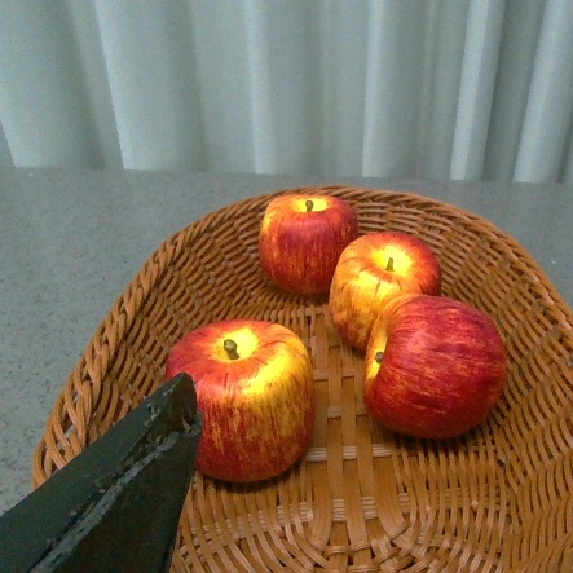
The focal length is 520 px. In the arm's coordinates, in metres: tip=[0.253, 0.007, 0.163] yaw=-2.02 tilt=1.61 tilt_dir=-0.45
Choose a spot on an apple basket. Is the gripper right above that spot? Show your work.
Apple basket: pixel (533, 492)
Going straight down, the gripper lands: below the picture
Offset right in the picture ~ 0.072 m
Offset up in the picture ~ 0.074 m
Picture right, in the arm's axes = (cos(yaw), sin(yaw)) = (cos(-2.02), sin(-2.02)) = (-0.434, -0.901)
Picture up, in the arm's axes = (-sin(yaw), cos(yaw)) = (0.901, -0.434)
Move = offset right * picture right + offset up * picture up = 0.072 * (-0.434, -0.901) + 0.074 * (0.901, -0.434) = (0.035, -0.097) m
Target = tip + move = (0.253, 0.007) + (0.035, -0.097) = (0.288, -0.090) m
Length of the move = sqrt(0.035**2 + (-0.097)**2) = 0.103 m
Lined up (within 0.02 m)? 0.103 >= 0.02, so no
